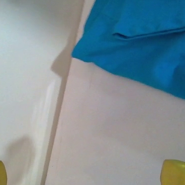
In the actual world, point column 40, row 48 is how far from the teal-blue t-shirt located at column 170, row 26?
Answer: Looks like 229 mm.
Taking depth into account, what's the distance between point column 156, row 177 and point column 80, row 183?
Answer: roughly 147 mm
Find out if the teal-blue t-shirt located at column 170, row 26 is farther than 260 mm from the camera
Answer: No
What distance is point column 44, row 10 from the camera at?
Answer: 326 mm or so.
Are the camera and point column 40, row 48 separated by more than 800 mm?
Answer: No
